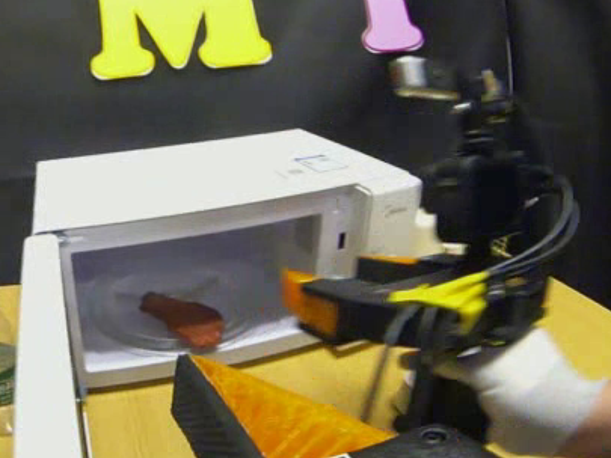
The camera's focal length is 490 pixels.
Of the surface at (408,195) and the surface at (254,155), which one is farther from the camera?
The surface at (254,155)
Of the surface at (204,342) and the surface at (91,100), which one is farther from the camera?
The surface at (91,100)
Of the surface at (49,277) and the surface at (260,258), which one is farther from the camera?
The surface at (260,258)
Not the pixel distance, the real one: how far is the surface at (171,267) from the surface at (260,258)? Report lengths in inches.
5.0 inches
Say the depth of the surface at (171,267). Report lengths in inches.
26.2 inches
